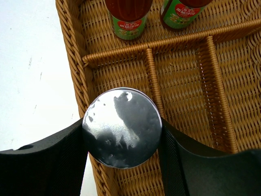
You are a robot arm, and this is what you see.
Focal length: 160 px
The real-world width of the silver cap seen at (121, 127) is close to 2.2 in.
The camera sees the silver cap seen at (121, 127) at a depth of 4.3 in.
